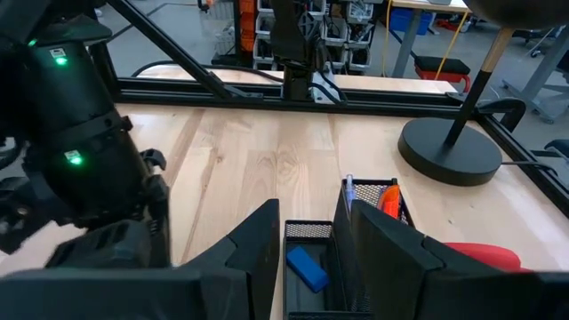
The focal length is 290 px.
(1) Tell me whether the orange pen is left or right of the end effector.
Solution: right
(2) How far away is the blue block from the hand's fingertips? (in centimeters)
Solution: 21.1 centimetres
(3) How far does the hand need to go straight ahead to be even with the orange pen? (in centimeters)
Solution: 11.9 centimetres
